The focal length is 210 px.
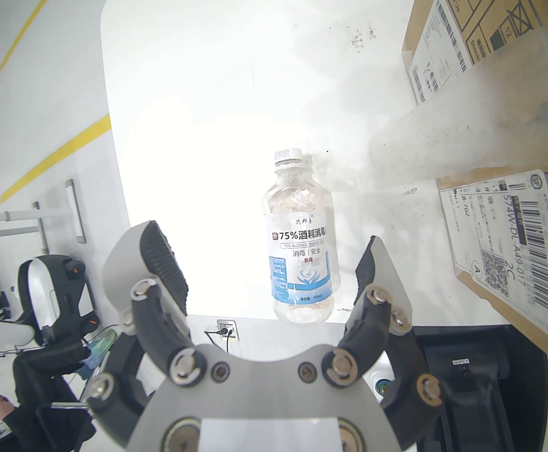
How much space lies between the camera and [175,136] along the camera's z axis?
0.984 ft

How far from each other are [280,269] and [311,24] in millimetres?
268

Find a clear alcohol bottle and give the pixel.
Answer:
[299,249]

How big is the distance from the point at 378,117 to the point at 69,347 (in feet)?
6.461

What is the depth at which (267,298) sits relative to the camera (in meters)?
0.280

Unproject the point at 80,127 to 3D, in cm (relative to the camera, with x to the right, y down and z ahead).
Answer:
(-123.9, -66.7, 127.4)

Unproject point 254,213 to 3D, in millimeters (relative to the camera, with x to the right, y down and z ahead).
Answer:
(-17, -19, 270)

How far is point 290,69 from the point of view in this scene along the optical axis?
0.748 feet

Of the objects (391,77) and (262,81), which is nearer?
(391,77)

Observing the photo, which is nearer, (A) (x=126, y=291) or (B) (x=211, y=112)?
(A) (x=126, y=291)

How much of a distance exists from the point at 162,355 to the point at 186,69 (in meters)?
0.349

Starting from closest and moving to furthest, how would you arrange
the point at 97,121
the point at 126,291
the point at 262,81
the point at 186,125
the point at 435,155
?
the point at 126,291 < the point at 435,155 < the point at 262,81 < the point at 186,125 < the point at 97,121

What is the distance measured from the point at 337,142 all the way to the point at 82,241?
184.1 centimetres

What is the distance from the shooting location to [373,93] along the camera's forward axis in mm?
202

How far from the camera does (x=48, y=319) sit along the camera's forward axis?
113.5 centimetres

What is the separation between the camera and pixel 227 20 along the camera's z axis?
0.246 metres

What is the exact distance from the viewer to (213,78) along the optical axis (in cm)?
26.5

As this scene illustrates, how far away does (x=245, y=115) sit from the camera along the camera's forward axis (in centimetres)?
25.6
